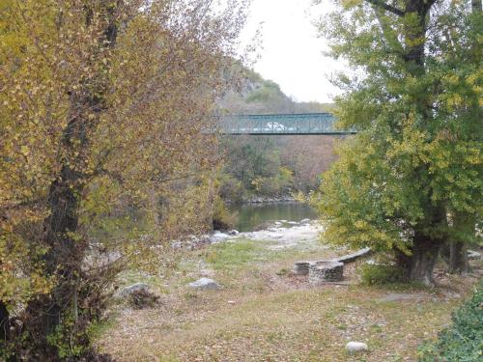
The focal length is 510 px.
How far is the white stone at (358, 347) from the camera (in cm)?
754.7
